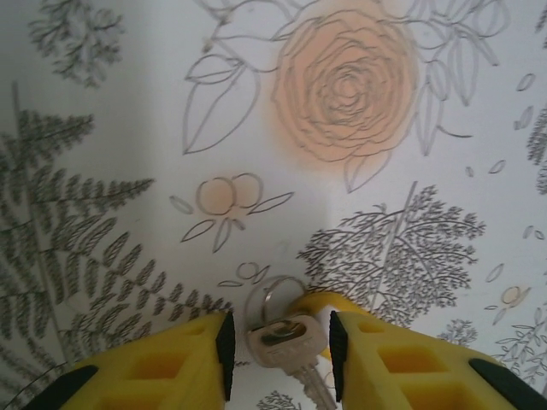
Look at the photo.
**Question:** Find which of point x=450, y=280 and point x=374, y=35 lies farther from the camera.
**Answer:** point x=450, y=280

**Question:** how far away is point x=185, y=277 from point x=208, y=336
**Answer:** about 2.4 centimetres

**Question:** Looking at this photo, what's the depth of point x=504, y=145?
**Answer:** about 10.0 centimetres

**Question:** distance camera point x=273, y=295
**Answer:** about 10.3 centimetres

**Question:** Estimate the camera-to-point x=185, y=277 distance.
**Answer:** about 9.5 centimetres

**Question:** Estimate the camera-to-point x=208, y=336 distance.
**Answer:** about 7.6 centimetres

